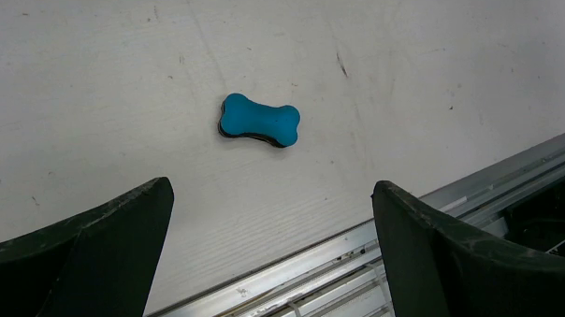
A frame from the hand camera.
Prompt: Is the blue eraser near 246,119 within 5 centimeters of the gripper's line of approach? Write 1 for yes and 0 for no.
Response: 0

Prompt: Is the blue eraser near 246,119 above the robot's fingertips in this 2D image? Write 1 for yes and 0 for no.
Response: 1

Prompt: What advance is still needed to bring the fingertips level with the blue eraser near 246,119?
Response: 14.3 centimeters

